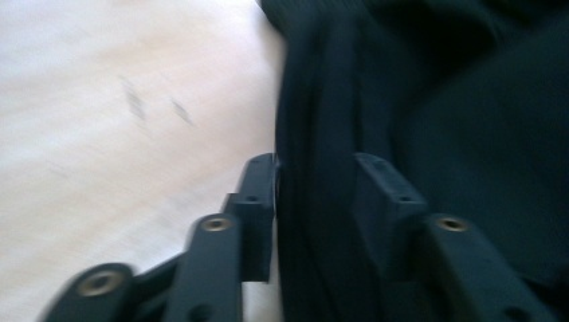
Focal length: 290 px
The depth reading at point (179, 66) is 6.8 inches.
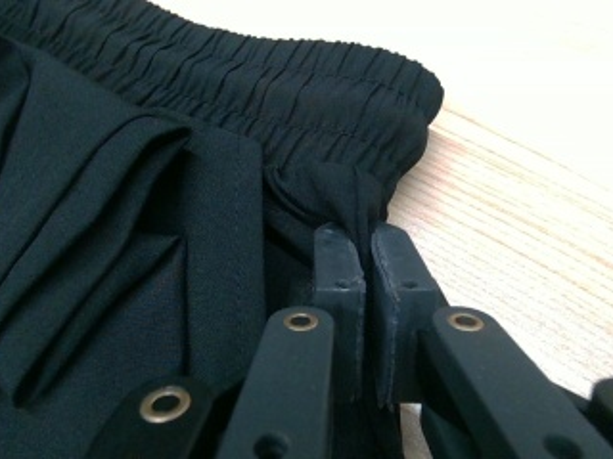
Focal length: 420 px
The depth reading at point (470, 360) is 2.4 inches.
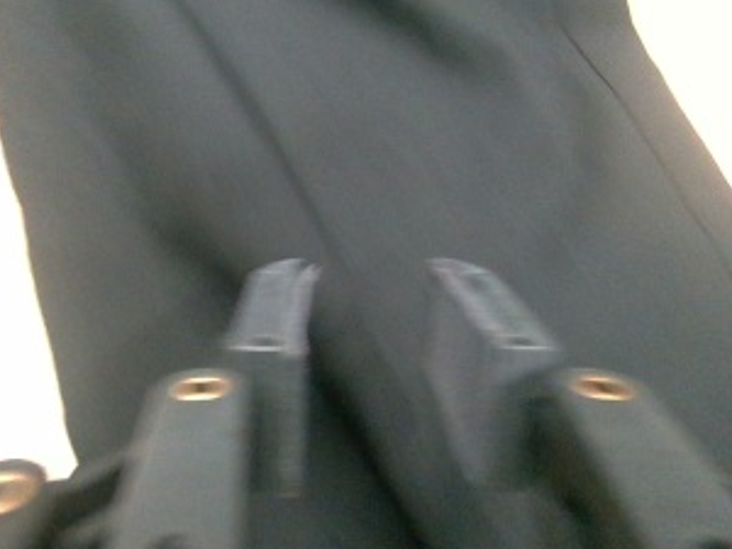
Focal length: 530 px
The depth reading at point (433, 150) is 7.5 inches.
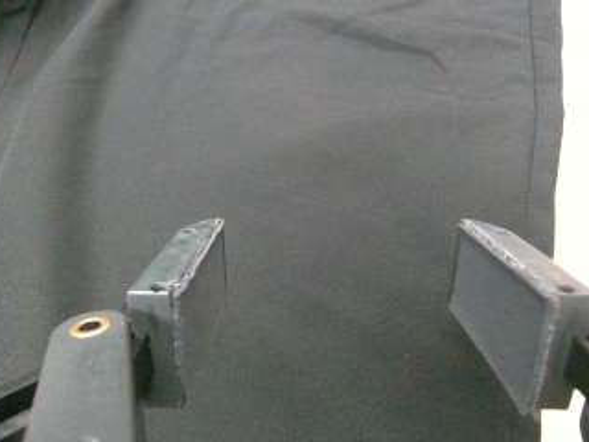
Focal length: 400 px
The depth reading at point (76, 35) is 8.9 inches.
